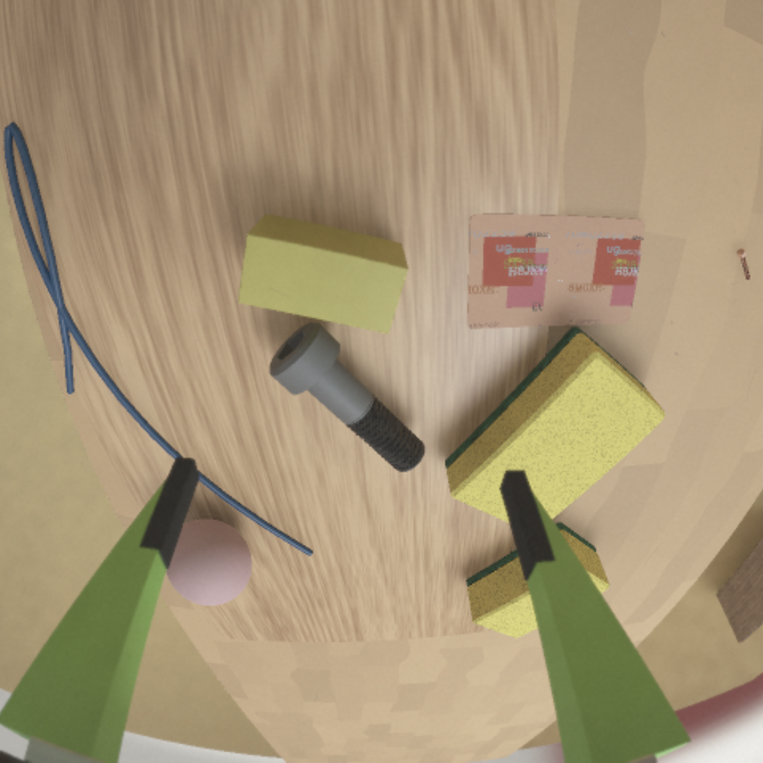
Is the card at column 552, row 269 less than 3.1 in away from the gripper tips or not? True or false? false
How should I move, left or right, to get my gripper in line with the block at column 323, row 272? left
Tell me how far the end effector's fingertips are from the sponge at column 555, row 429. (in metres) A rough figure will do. 0.12 m
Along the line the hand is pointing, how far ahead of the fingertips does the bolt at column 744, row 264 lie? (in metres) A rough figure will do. 0.09 m
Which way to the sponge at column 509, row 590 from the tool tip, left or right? right
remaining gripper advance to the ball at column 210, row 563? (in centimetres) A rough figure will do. 5 cm
